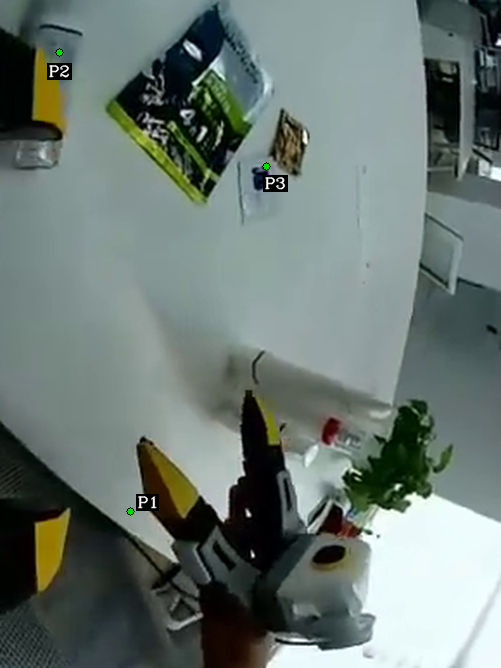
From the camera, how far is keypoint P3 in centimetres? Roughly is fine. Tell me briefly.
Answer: It's 35 centimeters away.
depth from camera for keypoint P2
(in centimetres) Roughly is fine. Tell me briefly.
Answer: Estimated at 13 centimeters.
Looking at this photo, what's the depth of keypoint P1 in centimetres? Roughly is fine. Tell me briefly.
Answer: Close to 35 centimeters.
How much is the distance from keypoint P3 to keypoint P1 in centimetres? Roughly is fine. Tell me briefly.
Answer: Around 40 centimeters.
